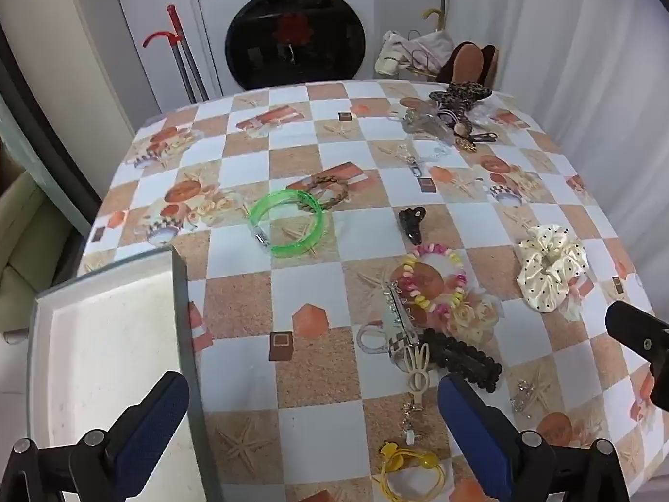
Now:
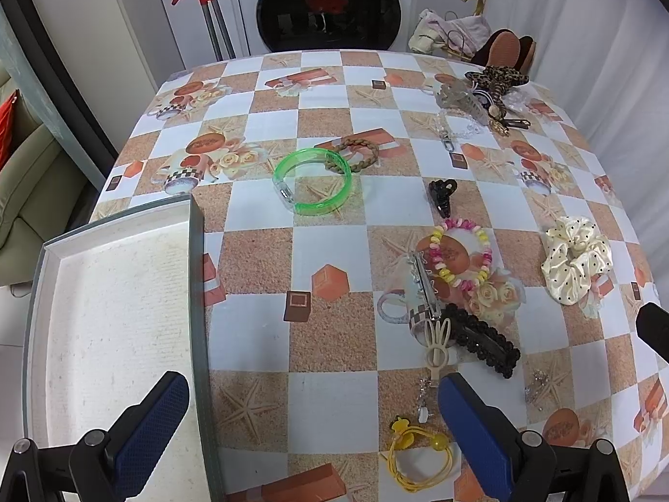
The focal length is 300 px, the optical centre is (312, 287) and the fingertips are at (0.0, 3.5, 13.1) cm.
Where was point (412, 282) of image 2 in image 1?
[389, 312]
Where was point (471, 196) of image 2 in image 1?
[442, 219]
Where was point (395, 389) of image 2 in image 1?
[381, 416]
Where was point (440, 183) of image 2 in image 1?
[409, 211]
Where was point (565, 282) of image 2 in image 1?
[542, 291]
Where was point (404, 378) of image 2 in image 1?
[389, 405]
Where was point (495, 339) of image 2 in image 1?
[475, 357]
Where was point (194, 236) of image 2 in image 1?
[178, 286]
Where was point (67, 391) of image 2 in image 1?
[71, 438]
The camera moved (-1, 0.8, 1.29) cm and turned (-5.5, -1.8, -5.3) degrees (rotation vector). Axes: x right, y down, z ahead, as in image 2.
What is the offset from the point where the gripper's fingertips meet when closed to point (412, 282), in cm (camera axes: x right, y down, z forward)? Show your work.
In image 1: (389, 312)
Lens distortion: too large to triangulate
Estimated depth ~ 24.1 cm
Right of the camera ~ 8.4 cm
Down from the camera ~ -0.4 cm
Offset = (right, down, depth) - fingertips = (8.4, -0.4, 24.1) - (0.0, 3.5, 13.1) = (8.4, -3.9, 11.0) cm
Between the fingers? no
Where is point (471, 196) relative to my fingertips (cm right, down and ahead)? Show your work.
In image 1: (442, 219)
Lens distortion: too large to triangulate
Estimated depth ~ 27.4 cm
Right of the camera ~ 16.9 cm
Down from the camera ~ -9.6 cm
Offset = (right, down, depth) - fingertips = (16.9, -9.6, 27.4) - (0.0, 3.5, 13.1) = (16.9, -13.1, 14.3) cm
Between the fingers? no
